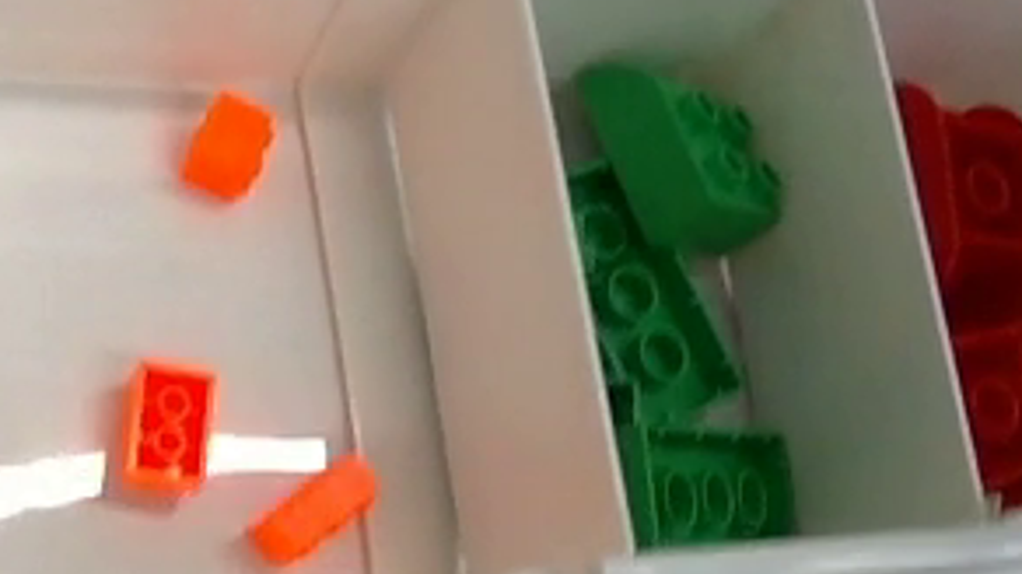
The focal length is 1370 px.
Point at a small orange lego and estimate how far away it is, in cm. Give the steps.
Pixel: (232, 138)
Edge pixels: (207, 192), (251, 104)
Size in the image = sqrt((251 - 207)**2 + (192 - 104)**2) = 98 px
Actual size ~ 2.1 cm
Depth = focal length * actual size / size in the image = 1370 * 2.1 / 98 = 29.4 cm
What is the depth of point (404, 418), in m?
0.304
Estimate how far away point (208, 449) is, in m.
0.287
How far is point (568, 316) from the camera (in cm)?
25.0
